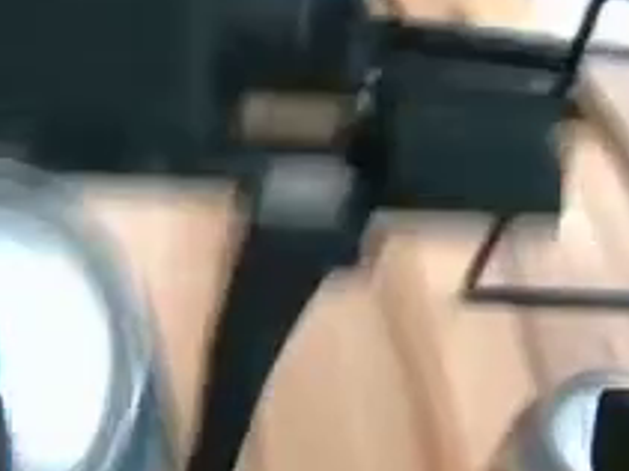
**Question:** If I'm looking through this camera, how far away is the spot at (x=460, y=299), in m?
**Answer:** Roughly 0.515 metres.

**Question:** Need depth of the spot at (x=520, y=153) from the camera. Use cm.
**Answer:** It's 19.1 centimetres away.

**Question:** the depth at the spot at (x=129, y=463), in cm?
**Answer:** About 11.6 centimetres.

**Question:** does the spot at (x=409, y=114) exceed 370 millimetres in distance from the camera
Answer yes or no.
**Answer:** No.

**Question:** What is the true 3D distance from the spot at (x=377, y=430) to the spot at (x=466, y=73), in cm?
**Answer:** My estimate is 31.0 centimetres.

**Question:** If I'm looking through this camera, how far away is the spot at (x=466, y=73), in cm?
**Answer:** Approximately 66.6 centimetres.

